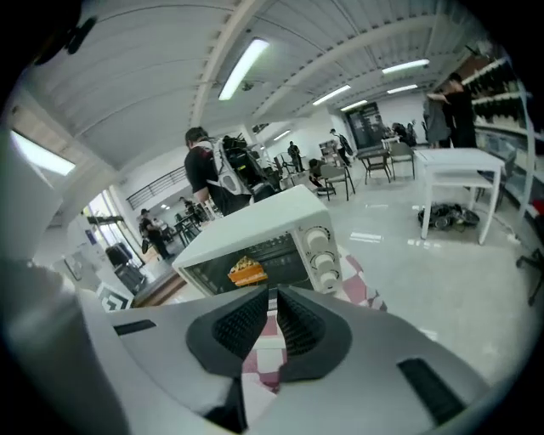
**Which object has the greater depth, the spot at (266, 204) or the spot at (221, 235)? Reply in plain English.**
the spot at (266, 204)

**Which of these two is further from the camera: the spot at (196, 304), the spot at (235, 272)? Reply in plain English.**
The spot at (235, 272) is further away.

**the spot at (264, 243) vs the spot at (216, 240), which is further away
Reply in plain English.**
The spot at (264, 243) is further.

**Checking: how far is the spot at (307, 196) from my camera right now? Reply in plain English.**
Depth: 302 mm.

